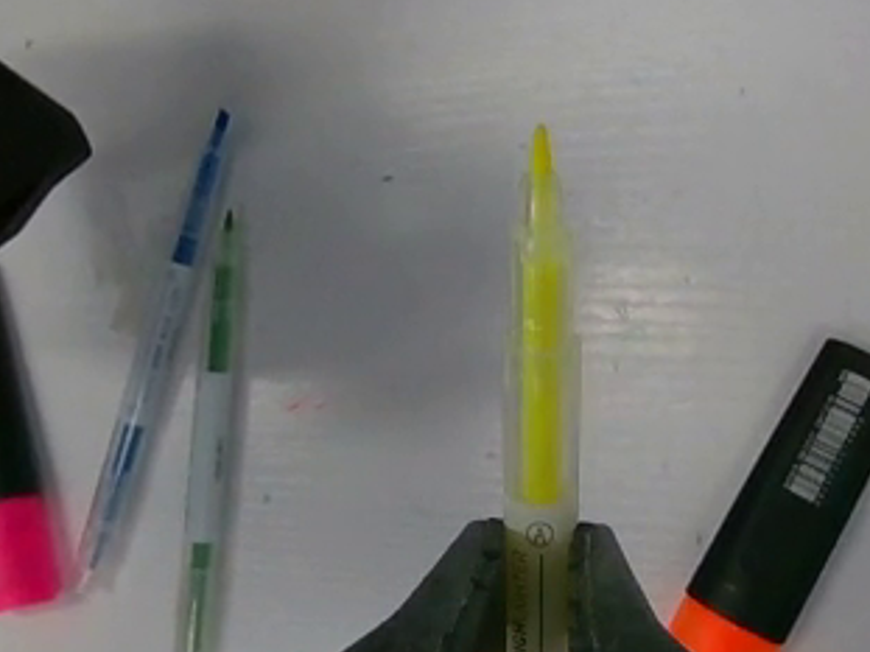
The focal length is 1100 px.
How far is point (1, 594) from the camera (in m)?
0.316
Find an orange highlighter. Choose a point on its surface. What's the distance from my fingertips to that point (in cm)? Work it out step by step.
Where the fingertips would meet: at (538, 553), depth ≈ 14.9 cm
Orange highlighter: at (793, 505), depth ≈ 26.5 cm
Forward = object depth − fingertip depth = 26.5 − 14.9 = 11.6 cm
Right of the fingertips ≈ 5.7 cm
Down from the fingertips ≈ 0.3 cm
Straight-line distance = √(forward² + right² + down²) = √(11.6² + 5.7² + 0.3²) = 12.9 cm
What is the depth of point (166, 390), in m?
0.318
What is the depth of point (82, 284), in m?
0.323
